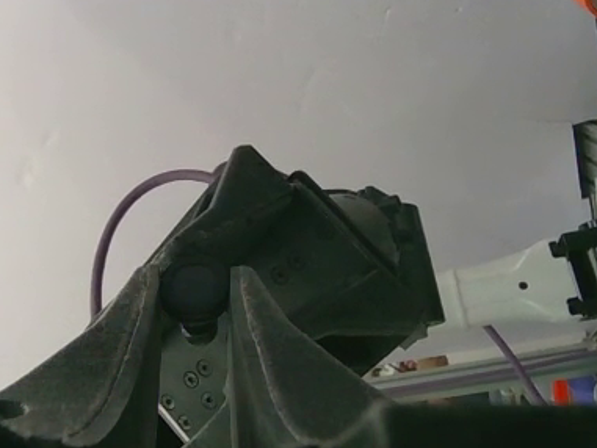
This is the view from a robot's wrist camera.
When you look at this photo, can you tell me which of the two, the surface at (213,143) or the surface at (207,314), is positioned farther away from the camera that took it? The surface at (213,143)
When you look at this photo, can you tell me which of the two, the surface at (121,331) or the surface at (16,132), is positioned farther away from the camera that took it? The surface at (16,132)
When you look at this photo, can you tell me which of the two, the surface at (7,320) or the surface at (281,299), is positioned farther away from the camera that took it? The surface at (7,320)
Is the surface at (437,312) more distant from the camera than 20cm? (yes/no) Yes
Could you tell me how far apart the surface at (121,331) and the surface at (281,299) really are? Approx. 13.3cm
